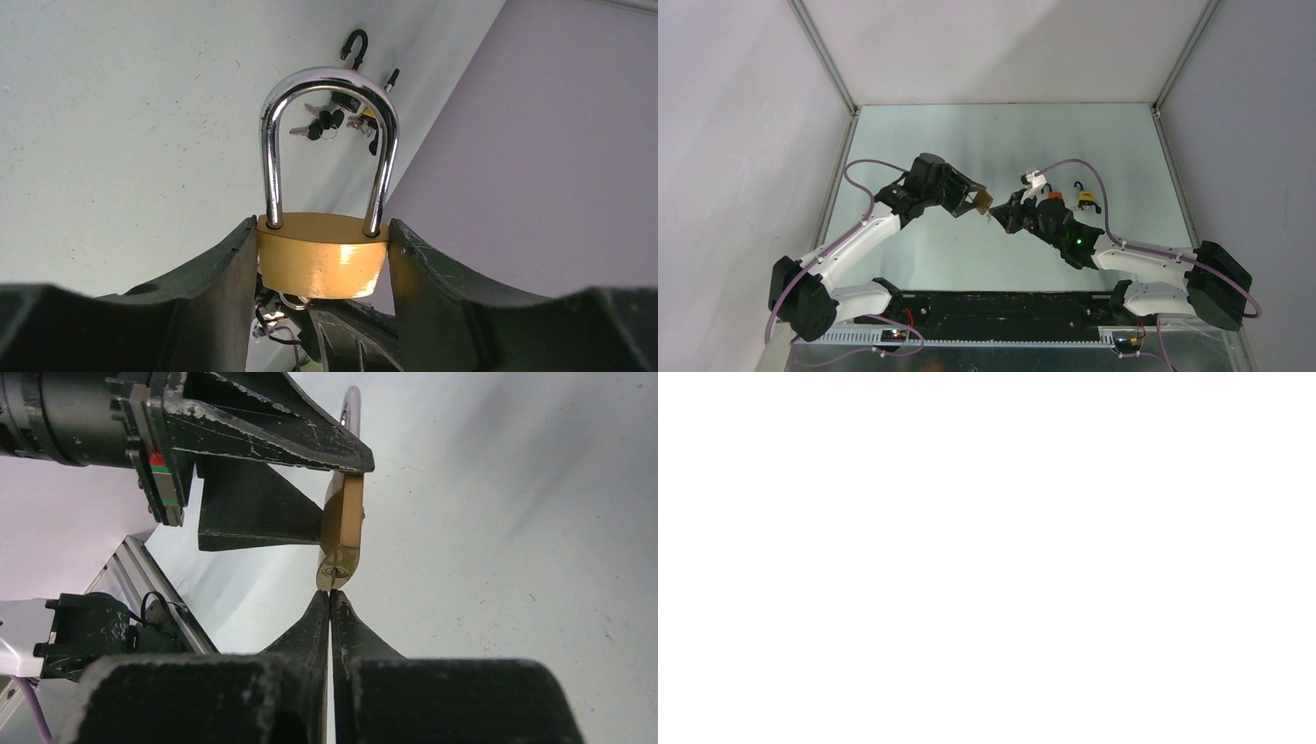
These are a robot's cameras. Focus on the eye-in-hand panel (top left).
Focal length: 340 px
Operator: How wide must the gripper open to fit around the padlock @ (322, 267) (mm)? Leave out the unit.
Robot: 48
Operator: What's the real length of the padlock @ (322, 267), longest dimension (mm)? Leave out the unit.
Robot: 88
